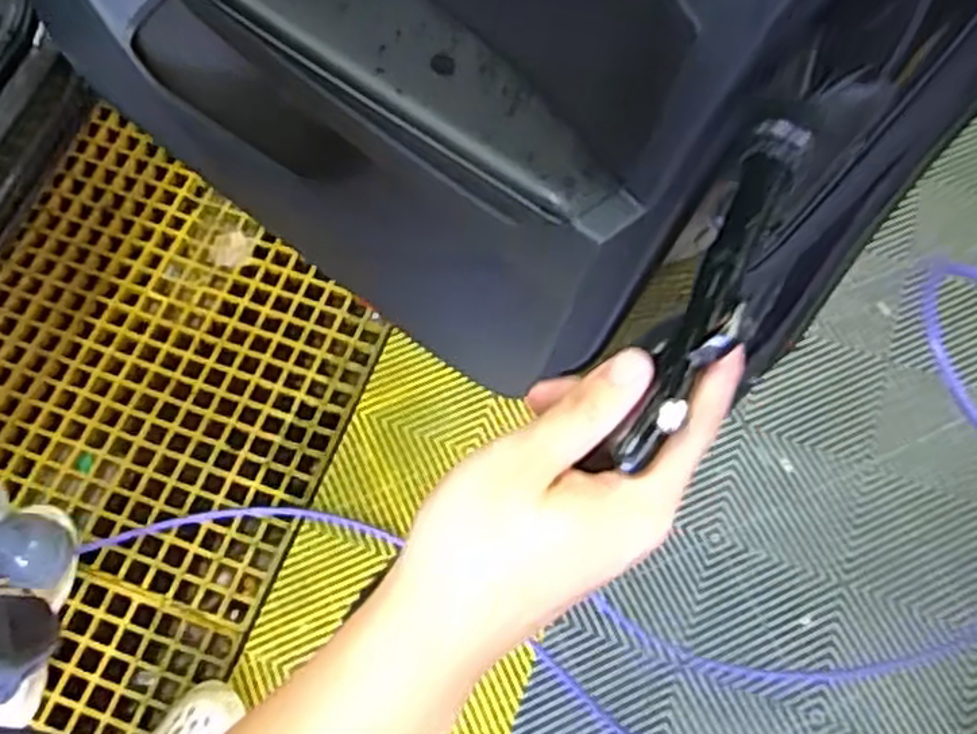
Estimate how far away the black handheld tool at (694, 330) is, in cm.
37.6
